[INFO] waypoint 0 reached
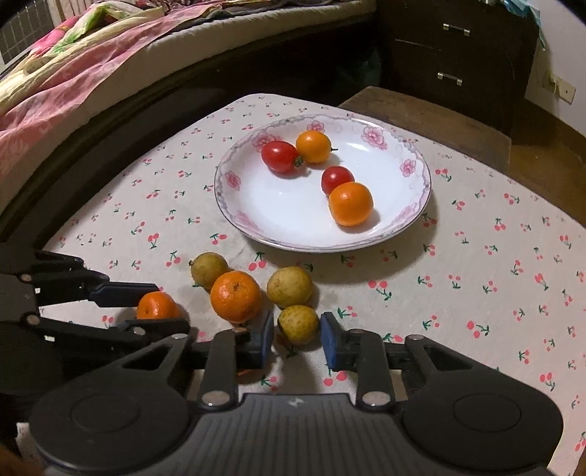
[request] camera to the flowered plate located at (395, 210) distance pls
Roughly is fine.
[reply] I'd estimate 21 cm.
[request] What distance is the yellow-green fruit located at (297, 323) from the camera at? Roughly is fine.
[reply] I'd estimate 15 cm.
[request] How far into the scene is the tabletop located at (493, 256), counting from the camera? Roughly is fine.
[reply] It's 19 cm away.
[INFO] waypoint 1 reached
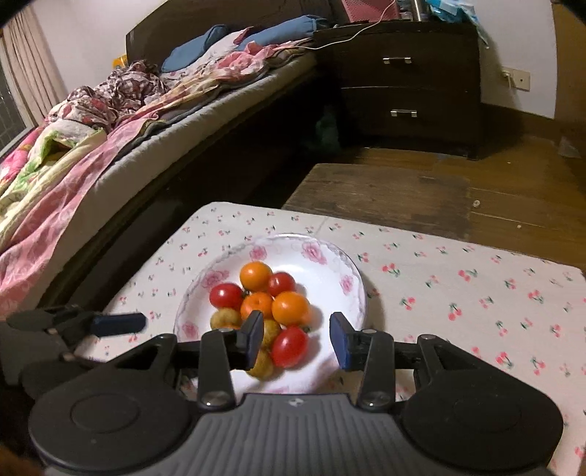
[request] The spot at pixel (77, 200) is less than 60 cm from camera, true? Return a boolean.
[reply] true
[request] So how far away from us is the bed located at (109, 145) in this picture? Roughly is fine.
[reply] Approximately 36 cm.
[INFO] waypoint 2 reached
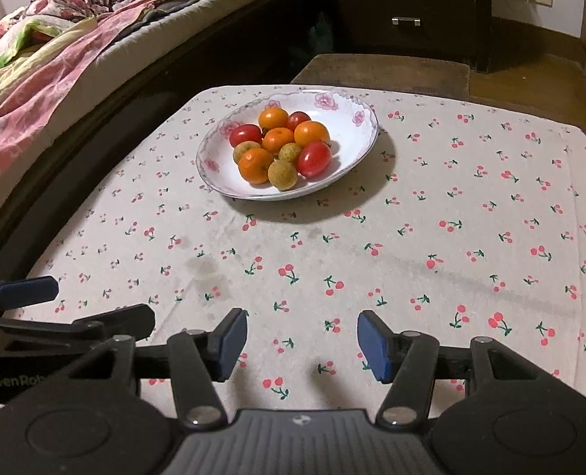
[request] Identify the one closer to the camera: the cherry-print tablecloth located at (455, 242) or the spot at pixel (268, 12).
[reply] I'd say the cherry-print tablecloth located at (455, 242).
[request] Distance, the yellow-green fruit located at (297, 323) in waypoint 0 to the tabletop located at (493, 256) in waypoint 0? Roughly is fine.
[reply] It comes to 18 cm.
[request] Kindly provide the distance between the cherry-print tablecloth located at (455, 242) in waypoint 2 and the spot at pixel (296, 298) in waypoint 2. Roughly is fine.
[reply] roughly 13 cm
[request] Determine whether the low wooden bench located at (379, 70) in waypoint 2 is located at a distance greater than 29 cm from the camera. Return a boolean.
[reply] true
